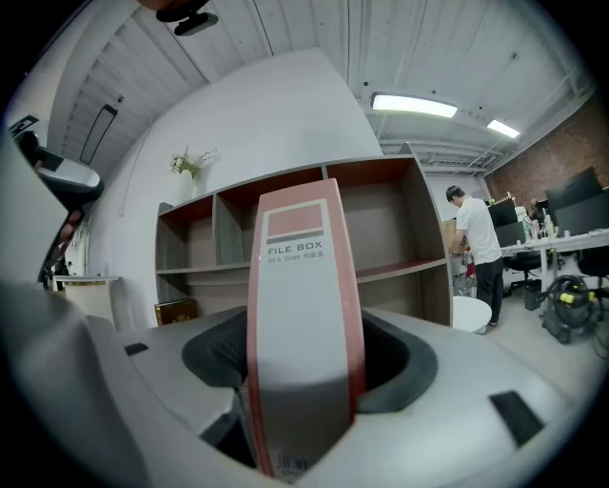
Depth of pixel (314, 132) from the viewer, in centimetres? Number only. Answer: 49.6
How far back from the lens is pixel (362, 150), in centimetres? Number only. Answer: 45.9
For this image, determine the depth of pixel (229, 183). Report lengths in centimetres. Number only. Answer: 51.2
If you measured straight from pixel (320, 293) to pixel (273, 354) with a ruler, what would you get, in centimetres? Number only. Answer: 4.1
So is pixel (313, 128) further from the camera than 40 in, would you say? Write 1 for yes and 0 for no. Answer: 0
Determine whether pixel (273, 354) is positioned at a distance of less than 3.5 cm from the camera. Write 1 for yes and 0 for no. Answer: 0
